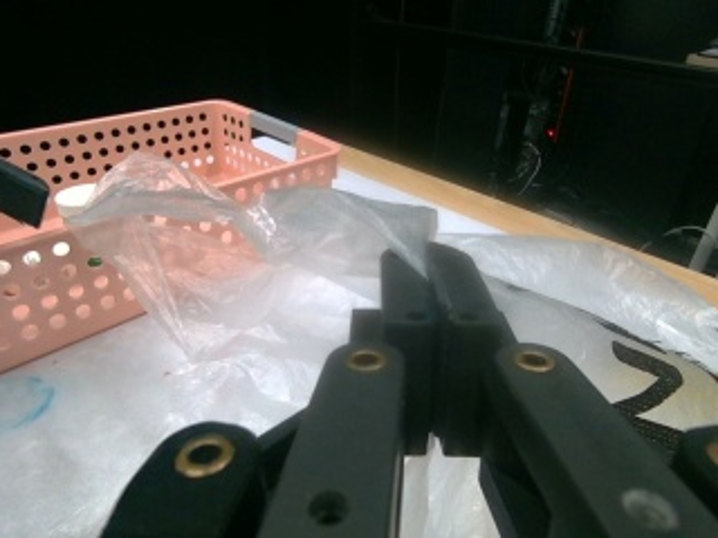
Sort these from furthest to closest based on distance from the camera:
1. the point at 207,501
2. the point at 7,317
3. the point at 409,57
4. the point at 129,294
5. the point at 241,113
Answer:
1. the point at 409,57
2. the point at 241,113
3. the point at 129,294
4. the point at 7,317
5. the point at 207,501

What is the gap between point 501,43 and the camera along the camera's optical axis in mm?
1116

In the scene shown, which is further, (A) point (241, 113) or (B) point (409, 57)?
(B) point (409, 57)

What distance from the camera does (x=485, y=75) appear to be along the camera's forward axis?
5.134 feet

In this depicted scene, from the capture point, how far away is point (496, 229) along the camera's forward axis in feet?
1.579

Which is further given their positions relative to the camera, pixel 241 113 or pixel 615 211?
pixel 615 211

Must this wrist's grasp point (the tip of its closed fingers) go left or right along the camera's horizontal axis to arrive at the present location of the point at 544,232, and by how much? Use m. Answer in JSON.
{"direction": "right", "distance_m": 0.173}

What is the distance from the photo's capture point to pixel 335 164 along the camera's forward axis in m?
0.413

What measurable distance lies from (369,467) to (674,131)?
71.57 inches

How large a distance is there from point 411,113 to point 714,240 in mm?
992

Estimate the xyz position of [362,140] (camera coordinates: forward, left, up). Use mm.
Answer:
(1590, -13, 420)

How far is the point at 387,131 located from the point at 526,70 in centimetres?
65.1

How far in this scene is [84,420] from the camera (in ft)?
0.902

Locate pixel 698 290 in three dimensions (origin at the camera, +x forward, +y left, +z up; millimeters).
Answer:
(409, -297, -19)

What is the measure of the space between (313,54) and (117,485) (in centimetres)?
136.8

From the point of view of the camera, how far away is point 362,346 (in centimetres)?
7.5

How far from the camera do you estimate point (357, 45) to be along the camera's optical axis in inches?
56.81

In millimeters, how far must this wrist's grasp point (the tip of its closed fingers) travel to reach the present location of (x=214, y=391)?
216

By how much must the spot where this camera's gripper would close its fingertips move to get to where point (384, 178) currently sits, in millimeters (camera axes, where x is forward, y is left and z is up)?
(493, -18, 119)

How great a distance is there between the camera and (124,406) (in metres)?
0.283

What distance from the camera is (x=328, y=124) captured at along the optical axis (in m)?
1.517

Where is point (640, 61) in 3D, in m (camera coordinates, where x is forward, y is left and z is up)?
(0.915, -0.547, 0.403)

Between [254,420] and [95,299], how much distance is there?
0.453ft

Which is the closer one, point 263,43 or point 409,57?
point 263,43

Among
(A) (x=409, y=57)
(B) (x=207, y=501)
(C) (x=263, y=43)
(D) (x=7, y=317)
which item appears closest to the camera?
(B) (x=207, y=501)

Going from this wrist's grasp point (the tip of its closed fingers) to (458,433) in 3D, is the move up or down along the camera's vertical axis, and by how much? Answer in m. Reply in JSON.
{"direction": "down", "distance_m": 0.021}

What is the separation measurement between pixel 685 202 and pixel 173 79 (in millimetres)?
1532
